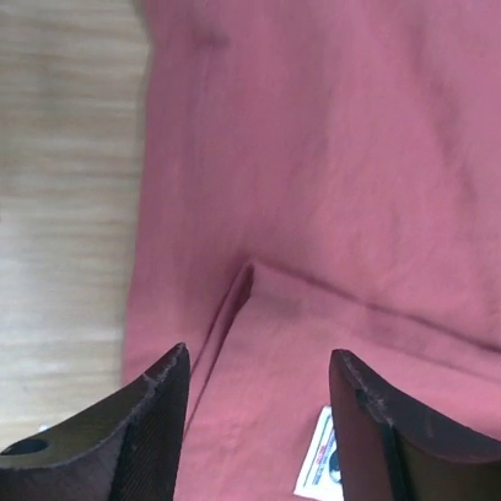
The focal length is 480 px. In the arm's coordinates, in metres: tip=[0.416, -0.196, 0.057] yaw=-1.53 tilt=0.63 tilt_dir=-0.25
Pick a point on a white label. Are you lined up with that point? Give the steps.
White label: at (319, 473)
Going straight down, the gripper lands at: (242, 317)
Gap right in the picture ≈ 0.034 m
Gap up in the picture ≈ -0.076 m
Picture right, in the arm's axes = (cos(yaw), sin(yaw)) = (cos(-1.53), sin(-1.53)) = (0.041, -0.999)
Picture up, in the arm's axes = (-sin(yaw), cos(yaw)) = (0.999, 0.041)
Move = gap right · picture right + gap up · picture up = 0.034 · (0.041, -0.999) + (-0.076) · (0.999, 0.041) = (-0.075, -0.037) m
New position = tip + move = (0.416, -0.196) + (-0.075, -0.037) = (0.341, -0.233) m
Length of the move = √((-0.075)² + (-0.037)²) = 0.084 m
Lined up (within 0.02 m)? 0.084 ≥ 0.02, so no
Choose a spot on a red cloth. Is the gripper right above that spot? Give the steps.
Red cloth: at (442, 166)
Going straight down, the gripper lands at: (242, 317)
Gap right in the picture ≈ 0.078 m
Gap up in the picture ≈ 0.057 m
Picture right, in the arm's axes = (cos(yaw), sin(yaw)) = (cos(-1.53), sin(-1.53)) = (0.041, -0.999)
Picture up, in the arm's axes = (-sin(yaw), cos(yaw)) = (0.999, 0.041)
Move = gap right · picture right + gap up · picture up = 0.078 · (0.041, -0.999) + 0.057 · (0.999, 0.041) = (0.060, -0.076) m
New position = tip + move = (0.416, -0.196) + (0.060, -0.076) = (0.476, -0.272) m
Length of the move = √(0.060² + (-0.076)²) = 0.097 m
Lined up (within 0.02 m)? 0.097 ≥ 0.02, so no
